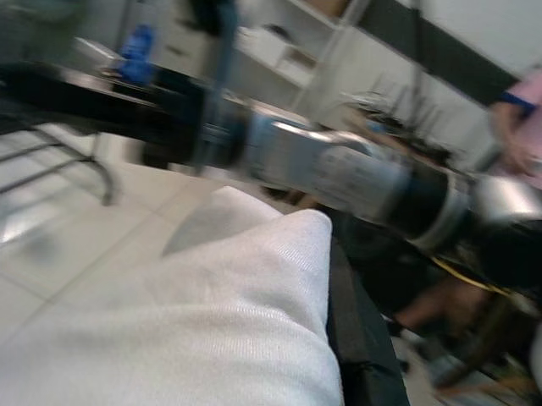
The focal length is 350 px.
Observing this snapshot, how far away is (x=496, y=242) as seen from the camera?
267mm

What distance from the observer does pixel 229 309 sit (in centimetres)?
6.4

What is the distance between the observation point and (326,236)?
3.33 inches

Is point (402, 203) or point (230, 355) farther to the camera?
point (402, 203)

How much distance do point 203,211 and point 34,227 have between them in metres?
1.109

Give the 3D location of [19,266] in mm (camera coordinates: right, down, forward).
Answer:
(-684, 174, 912)

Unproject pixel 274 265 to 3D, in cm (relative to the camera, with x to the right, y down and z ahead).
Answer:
(0.0, 1.3, 6.9)

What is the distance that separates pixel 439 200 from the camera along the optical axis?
271 millimetres

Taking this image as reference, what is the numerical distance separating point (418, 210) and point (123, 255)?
1024 millimetres

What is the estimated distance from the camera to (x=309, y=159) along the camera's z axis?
0.868 ft

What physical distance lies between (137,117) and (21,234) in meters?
0.964

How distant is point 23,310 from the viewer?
2.805 ft

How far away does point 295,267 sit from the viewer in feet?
0.227

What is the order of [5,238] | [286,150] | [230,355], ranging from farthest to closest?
[5,238] → [286,150] → [230,355]

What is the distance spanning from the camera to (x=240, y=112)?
0.258 meters

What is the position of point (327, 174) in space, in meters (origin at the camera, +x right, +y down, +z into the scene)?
(0.042, -0.022, 0.267)

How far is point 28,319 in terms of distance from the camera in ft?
2.782

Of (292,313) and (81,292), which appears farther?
(81,292)

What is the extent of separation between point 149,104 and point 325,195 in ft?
0.495

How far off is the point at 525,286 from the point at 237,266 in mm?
297

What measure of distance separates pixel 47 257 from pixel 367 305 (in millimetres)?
1109

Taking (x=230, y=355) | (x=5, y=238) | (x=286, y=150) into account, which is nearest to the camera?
(x=230, y=355)
